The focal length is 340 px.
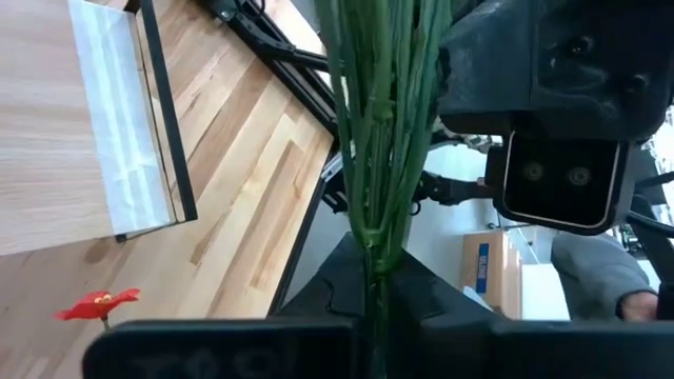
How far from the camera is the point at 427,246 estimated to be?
294.6cm

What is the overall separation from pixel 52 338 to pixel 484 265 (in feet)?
11.625

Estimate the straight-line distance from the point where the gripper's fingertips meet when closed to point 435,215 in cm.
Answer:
321.0

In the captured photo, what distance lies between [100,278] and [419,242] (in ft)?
8.780

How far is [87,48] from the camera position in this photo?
0.914 feet

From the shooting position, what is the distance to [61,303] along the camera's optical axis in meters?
0.352

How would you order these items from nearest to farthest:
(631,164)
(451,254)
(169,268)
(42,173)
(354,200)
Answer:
(354,200) → (631,164) → (42,173) → (169,268) → (451,254)

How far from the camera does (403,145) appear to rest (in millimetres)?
82

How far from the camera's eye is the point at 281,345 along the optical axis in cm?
3.4

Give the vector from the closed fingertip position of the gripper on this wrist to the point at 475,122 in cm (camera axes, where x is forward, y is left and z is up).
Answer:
(2.9, -4.6, 4.7)

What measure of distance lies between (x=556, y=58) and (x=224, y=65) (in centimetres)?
55.4

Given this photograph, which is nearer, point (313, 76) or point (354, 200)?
point (354, 200)

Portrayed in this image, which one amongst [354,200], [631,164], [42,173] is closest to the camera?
[354,200]

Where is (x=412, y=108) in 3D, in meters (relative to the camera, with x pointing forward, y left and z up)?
(0.081, -0.017, 0.020)

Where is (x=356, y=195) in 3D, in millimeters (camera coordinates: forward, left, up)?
(87, -4, -1)

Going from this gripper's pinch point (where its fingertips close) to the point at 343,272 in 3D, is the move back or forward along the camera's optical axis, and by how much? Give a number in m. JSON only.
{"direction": "back", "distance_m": 0.033}

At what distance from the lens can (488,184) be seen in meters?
0.182

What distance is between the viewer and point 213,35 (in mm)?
556

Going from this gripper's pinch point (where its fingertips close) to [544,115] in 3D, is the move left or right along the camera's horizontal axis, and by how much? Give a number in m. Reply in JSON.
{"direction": "right", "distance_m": 0.061}

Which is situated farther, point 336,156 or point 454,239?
point 454,239

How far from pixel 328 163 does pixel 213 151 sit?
265mm

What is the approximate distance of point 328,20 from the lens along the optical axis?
80 millimetres

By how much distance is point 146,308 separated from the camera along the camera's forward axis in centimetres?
41.1

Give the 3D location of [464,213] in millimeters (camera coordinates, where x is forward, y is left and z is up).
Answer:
(3736, -1381, -230)

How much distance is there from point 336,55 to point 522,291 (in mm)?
4163

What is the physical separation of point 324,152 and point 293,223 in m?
0.187

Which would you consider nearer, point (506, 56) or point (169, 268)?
point (506, 56)
